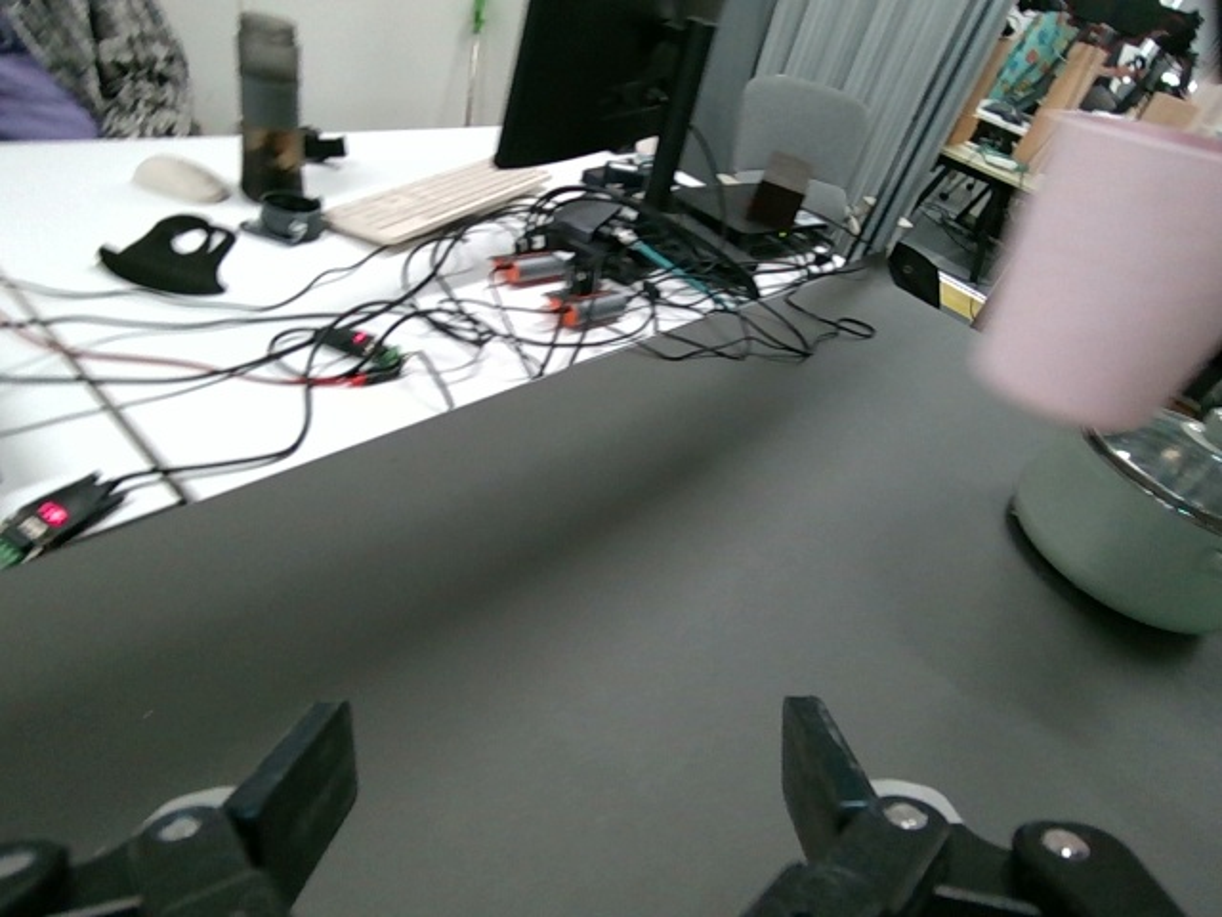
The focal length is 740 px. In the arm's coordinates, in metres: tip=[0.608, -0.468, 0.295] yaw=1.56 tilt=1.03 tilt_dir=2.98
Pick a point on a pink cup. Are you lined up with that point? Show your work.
Pink cup: pixel (1100, 323)
Spot straight below the gripper: below the picture
Gap right in the picture ≈ 0.149 m
Gap up in the picture ≈ 0.118 m
Picture right, in the arm's axes = (cos(yaw), sin(yaw)) = (cos(1.56), sin(1.56)) = (0.011, 1.000)
Picture up, in the arm's axes = (-sin(yaw), cos(yaw)) = (-1.000, 0.011)
Move = gap right * picture right + gap up * picture up = 0.149 * (0.011, 1.000) + 0.118 * (-1.000, 0.011) = (-0.116, 0.150) m
Goal = tip + move = (0.608, -0.468) + (-0.116, 0.150) = (0.492, -0.318) m
Length of the move = sqrt((-0.116)^2 + 0.150^2) = 0.190 m
Lined up (within 0.02 m)? 0.190 >= 0.02, so no
